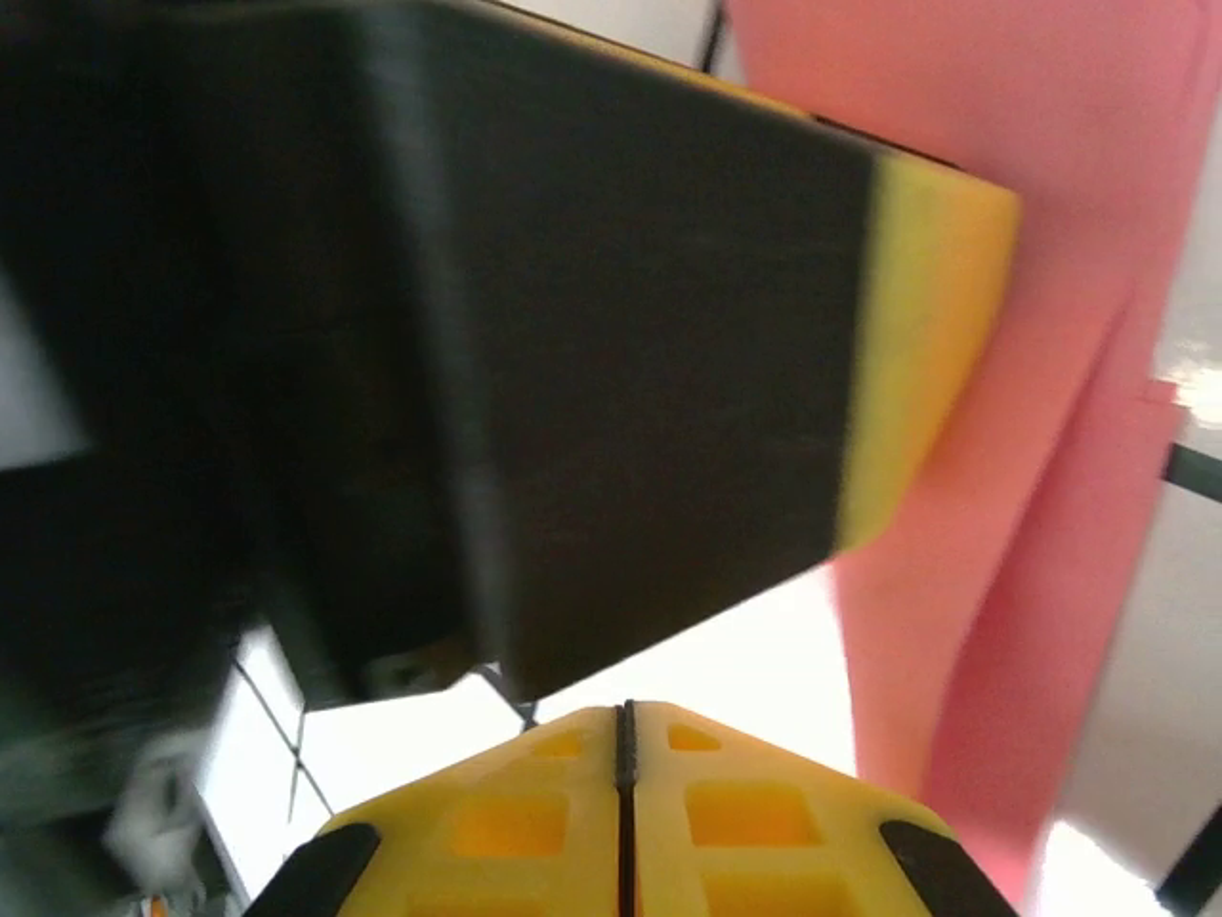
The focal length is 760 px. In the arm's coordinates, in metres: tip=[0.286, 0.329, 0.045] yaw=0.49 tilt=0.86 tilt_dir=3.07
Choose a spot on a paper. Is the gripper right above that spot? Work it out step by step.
Paper: pixel (1075, 104)
Spot straight below the gripper: (781, 677)
Offset right in the picture ≈ 0.041 m
Offset up in the picture ≈ 0.075 m
Picture right, in the arm's axes = (cos(yaw), sin(yaw)) = (cos(0.49), sin(0.49)) = (0.882, 0.471)
Picture up, in the arm's axes = (-sin(yaw), cos(yaw)) = (-0.471, 0.882)
Move = offset right * picture right + offset up * picture up = 0.041 * (0.882, 0.471) + 0.075 * (-0.471, 0.882) = (0.001, 0.085) m
Target = tip + move = (0.286, 0.329) + (0.001, 0.085) = (0.287, 0.414) m
Distance to move = sqrt(0.001^2 + 0.085^2) = 0.085 m
Lined up (within 0.02 m)? 0.085 >= 0.02, so no
